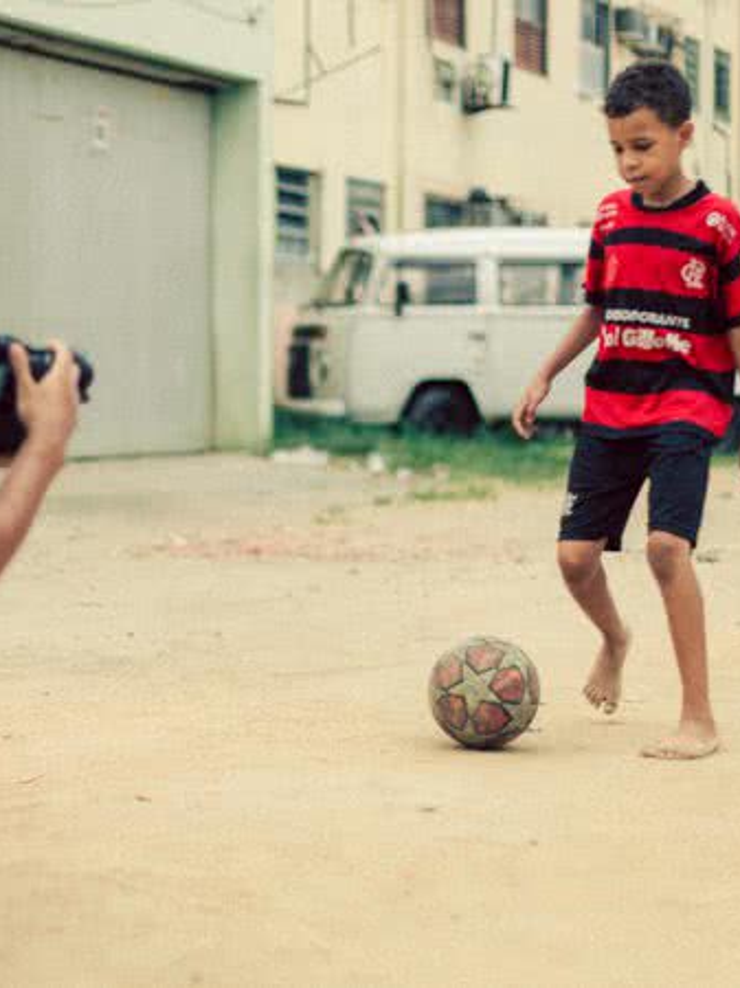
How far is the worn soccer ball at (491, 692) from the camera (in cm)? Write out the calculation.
Edge pixels: (483, 635), (483, 750)
True size ≈ 29.6 cm
Size in pixels = 750 - 635 = 115 px
Focal length ≈ 2160 px
Distance = focal length × true size / size in pixels = 2160 × 29.6 / 115 = 556.0 cm
